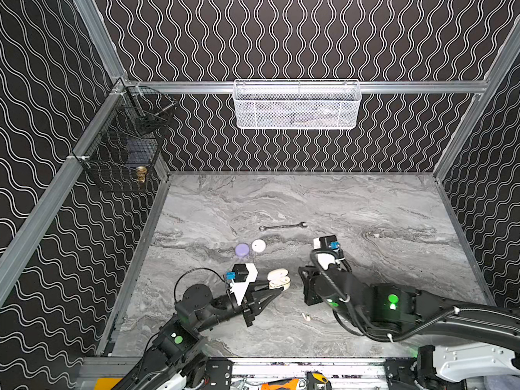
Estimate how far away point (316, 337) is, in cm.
82.8
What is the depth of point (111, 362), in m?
0.798
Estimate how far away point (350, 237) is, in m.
1.038
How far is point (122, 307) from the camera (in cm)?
91.7
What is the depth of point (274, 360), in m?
0.796
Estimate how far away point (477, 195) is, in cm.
102.3
